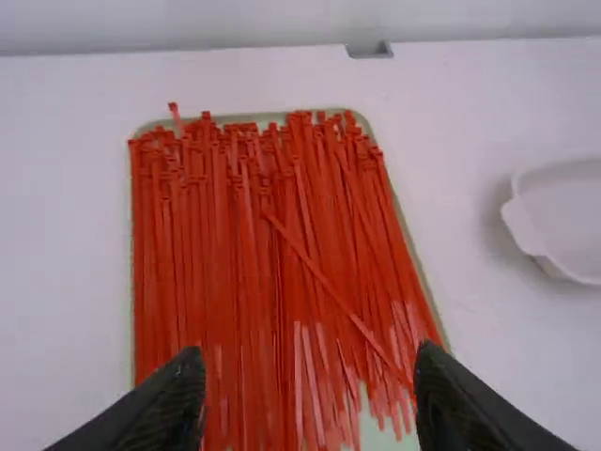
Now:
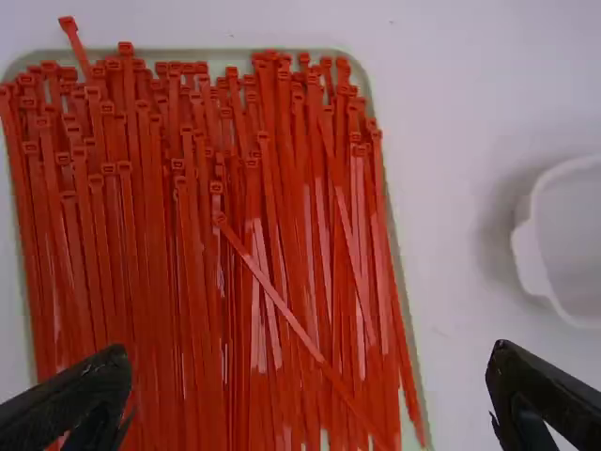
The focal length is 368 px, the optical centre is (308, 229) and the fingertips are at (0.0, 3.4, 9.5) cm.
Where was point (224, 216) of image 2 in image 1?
[269, 207]
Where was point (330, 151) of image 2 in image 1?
[345, 167]
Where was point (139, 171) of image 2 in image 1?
[211, 182]
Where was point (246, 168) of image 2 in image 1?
[284, 178]
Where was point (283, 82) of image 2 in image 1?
[307, 126]
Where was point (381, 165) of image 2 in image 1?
[386, 174]
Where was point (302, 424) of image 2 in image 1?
[342, 373]
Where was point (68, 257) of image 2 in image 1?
[163, 234]
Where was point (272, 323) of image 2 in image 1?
[310, 285]
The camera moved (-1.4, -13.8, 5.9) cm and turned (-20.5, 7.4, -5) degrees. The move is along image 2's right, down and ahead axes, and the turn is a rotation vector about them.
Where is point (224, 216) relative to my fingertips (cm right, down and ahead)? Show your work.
Same point in image 1: (269, 207)
Lens distortion: small
Without the rotation = (269, 207) rotated by (20.5, -7.4, 5) degrees = (222, 57)
Parallax in y = 57 − 216 = -159 px
Pixels from centre = 57 − 229 = -172 px
Depth = (focal length × move down − pixels from centre × move ahead) / parallax = (368 × (-13.8) − (-172) × 5.9) / (-159) = (-5078.4 − (-1014.8)) / (-159) = -4063.6 / (-159) = 25.6 cm
Right of the camera = (x − centre x) × depth / focal length = (224 − 308) × 25.6 / 368 = -5.8 cm
Down from the camera = (y − centre y) × depth / focal length = (216 − 229) × 25.6 / 368 = -0.9 cm
Offset = (right, down, depth) − fingertips = (-5.8, -0.9, 25.6) − (0.0, 3.4, 9.5) = (-5.8, -4.3, 16.1) cm
Between the fingers? no
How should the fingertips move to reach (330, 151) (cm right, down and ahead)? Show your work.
Same point in image 1: (345, 167)
Lens distortion: small
Without the rotation = (345, 167) rotated by (20.5, -7.4, 5) degrees = (311, 19)
Parallax in y = 19 − 151 = -132 px
Pixels from centre = 19 − 229 = -210 px
Depth = (focal length × move down − pixels from centre × move ahead) / parallax = (368 × (-13.8) − (-210) × 5.9) / (-132) = (-5078.4 − (-1239)) / (-132) = -3839.4 / (-132) = 29.1 cm
Right of the camera = (x − centre x) × depth / focal length = (330 − 308) × 29.1 / 368 = 1.7 cm
Down from the camera = (y − centre y) × depth / focal length = (151 − 229) × 29.1 / 368 = -6.2 cm
Offset = (right, down, depth) − fingertips = (1.7, -6.2, 29.1) − (0.0, 3.4, 9.5) = (1.7, -9.6, 19.6) cm
Between the fingers? no
